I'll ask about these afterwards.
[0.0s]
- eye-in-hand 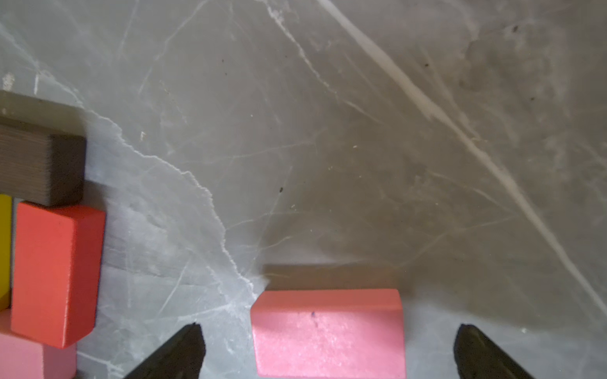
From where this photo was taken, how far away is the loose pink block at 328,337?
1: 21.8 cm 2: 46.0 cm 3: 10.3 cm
3
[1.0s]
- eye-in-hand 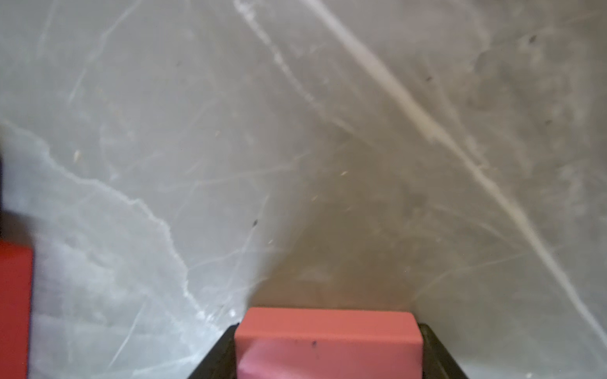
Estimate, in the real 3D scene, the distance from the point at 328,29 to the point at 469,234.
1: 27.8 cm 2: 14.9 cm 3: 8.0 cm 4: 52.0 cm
3
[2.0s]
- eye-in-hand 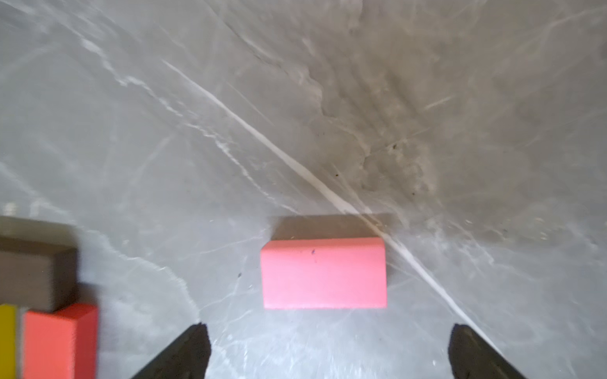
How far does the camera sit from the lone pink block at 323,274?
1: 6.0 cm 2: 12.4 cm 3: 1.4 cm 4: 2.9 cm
2
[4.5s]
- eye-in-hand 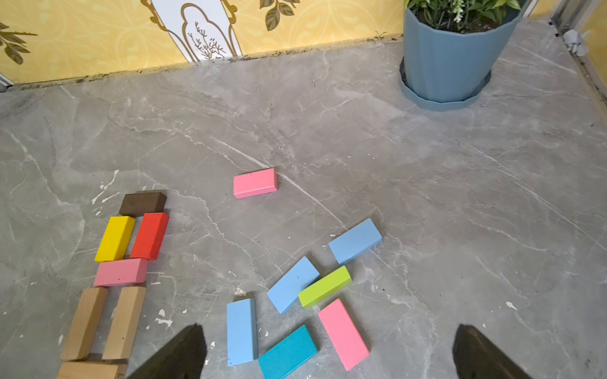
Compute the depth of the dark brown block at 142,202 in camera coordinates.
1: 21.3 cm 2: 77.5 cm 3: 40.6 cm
3
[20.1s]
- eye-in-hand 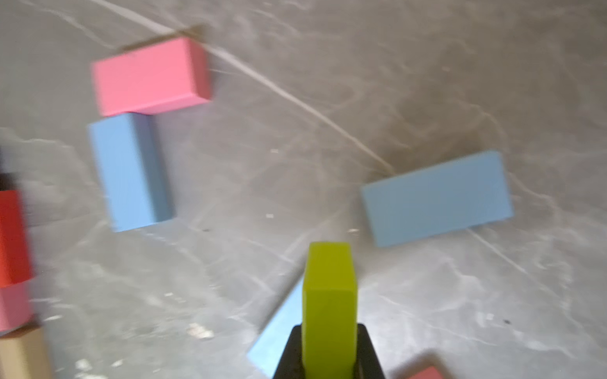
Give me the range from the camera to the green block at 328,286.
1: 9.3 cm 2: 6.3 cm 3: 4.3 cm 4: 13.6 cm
2
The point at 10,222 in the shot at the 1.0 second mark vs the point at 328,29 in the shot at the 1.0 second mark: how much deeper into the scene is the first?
2.3 cm
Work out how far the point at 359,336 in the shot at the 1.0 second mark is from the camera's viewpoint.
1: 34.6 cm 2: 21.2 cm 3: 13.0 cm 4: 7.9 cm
4
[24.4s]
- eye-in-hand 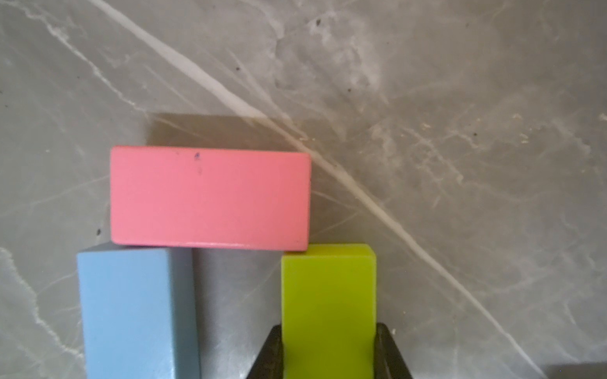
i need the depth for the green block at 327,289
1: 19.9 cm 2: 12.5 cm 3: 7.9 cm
3
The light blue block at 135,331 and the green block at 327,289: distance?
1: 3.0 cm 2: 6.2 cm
2
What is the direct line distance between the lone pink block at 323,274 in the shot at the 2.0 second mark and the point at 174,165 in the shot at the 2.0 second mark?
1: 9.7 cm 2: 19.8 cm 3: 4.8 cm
1
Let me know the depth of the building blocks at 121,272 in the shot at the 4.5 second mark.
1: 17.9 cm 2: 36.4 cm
2
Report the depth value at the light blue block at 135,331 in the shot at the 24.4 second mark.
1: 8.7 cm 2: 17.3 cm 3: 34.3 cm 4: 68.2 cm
1
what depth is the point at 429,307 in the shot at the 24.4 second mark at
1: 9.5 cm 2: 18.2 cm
1
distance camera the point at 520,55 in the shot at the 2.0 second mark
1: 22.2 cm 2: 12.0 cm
2
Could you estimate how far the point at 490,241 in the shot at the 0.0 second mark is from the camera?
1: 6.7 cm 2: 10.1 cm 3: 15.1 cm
2
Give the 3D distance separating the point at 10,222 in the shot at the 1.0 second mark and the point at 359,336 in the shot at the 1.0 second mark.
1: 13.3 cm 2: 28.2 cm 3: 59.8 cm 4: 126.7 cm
1
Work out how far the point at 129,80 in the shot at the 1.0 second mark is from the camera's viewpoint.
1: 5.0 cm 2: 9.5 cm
2
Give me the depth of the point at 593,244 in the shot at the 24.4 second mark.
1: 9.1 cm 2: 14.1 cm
1
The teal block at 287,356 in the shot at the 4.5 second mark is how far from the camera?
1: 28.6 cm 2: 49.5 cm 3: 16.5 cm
1
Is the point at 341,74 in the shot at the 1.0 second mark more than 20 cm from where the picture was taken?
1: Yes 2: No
2
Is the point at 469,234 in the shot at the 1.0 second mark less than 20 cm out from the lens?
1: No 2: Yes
2
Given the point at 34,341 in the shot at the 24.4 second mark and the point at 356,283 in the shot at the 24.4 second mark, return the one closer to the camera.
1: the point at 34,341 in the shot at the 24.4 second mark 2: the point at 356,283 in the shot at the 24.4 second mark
2
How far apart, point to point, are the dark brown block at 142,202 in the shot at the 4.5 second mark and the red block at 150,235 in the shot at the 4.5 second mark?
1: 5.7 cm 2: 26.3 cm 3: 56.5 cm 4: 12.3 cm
1
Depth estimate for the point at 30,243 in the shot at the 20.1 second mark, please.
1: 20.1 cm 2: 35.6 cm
1
